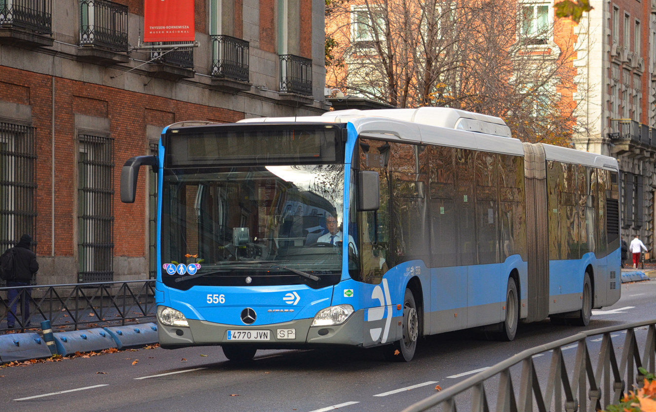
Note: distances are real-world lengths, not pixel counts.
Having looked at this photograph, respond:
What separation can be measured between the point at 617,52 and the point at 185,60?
3715 cm

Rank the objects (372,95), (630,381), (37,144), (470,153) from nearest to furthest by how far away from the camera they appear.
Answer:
1. (630,381)
2. (470,153)
3. (37,144)
4. (372,95)

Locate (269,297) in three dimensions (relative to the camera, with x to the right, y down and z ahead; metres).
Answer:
(-0.67, 1.06, 12.76)

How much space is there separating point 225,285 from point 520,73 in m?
22.7

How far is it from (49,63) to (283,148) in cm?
1203

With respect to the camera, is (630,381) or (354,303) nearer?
(630,381)

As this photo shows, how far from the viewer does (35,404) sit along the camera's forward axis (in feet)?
36.4

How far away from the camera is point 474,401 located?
5.32 m

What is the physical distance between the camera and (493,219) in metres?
16.9

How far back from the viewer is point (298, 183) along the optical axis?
507 inches

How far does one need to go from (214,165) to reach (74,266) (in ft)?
39.6

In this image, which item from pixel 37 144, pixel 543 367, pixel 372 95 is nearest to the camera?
pixel 543 367

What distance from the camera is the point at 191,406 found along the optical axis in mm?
10510

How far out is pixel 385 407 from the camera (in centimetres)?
1027

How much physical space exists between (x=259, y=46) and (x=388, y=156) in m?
18.3

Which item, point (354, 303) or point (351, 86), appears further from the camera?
point (351, 86)

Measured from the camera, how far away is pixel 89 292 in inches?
714

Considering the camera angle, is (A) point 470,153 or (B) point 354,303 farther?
(A) point 470,153

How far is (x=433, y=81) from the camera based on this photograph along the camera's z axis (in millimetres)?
32010

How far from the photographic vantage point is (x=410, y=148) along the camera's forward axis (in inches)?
567

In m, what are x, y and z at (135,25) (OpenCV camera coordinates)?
(-4.59, -4.30, 26.33)

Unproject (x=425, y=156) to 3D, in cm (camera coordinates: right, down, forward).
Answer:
(131, -66, 1479)

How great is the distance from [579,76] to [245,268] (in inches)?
1779
